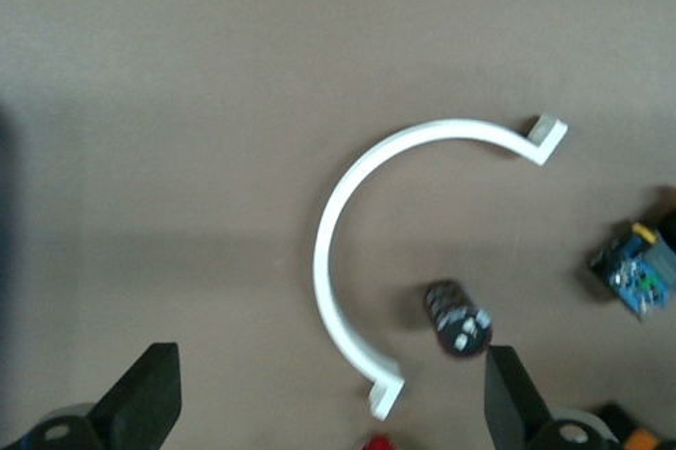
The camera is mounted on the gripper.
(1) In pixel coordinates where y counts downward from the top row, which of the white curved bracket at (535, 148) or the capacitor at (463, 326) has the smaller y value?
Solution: the white curved bracket
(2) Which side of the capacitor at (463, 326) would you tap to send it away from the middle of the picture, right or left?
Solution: left
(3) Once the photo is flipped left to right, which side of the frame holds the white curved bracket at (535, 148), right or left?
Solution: left
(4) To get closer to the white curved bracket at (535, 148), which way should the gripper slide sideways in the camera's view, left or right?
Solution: right
